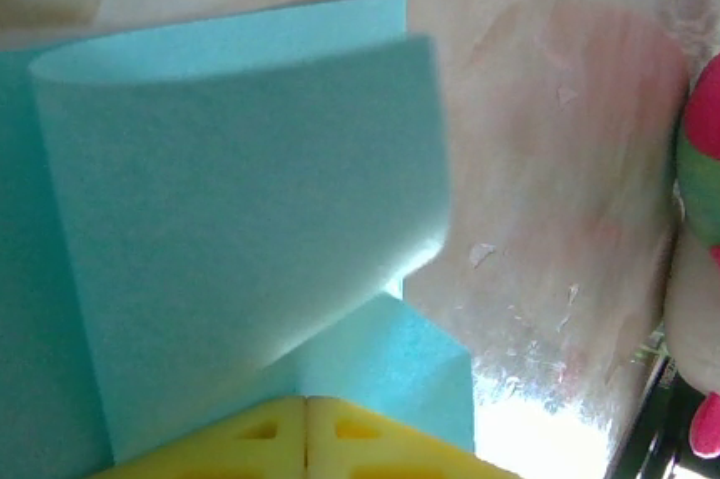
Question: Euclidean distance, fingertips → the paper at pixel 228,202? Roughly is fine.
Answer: 0.04 metres

